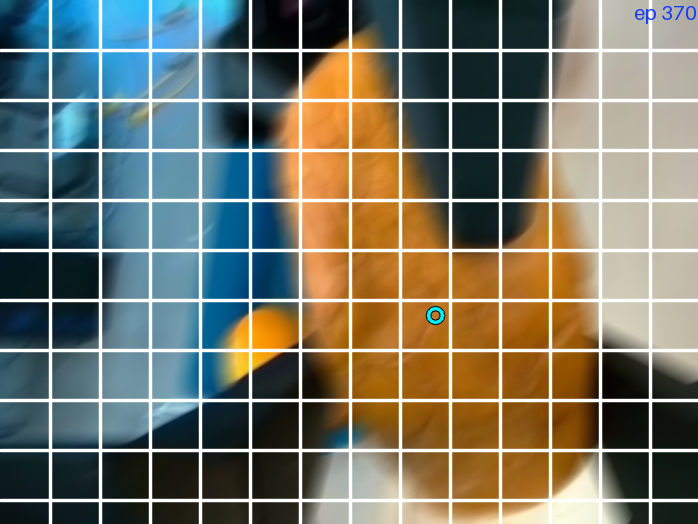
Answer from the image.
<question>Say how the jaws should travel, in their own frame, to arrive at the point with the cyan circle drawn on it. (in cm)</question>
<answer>left: 0.5, up: 2.4 and back: 3.2</answer>
